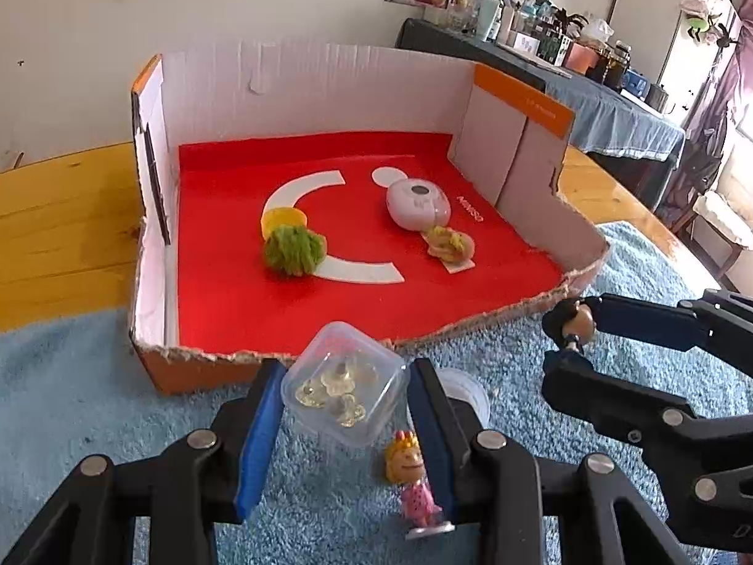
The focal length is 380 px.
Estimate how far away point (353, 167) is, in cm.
32.9
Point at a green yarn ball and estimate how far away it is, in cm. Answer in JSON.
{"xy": [295, 249], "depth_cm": 21.2}
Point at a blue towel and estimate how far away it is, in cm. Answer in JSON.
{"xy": [302, 552], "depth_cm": 12.2}
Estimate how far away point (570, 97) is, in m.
0.76
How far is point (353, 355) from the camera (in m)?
0.12
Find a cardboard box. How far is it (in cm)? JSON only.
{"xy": [237, 91], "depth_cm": 26.4}
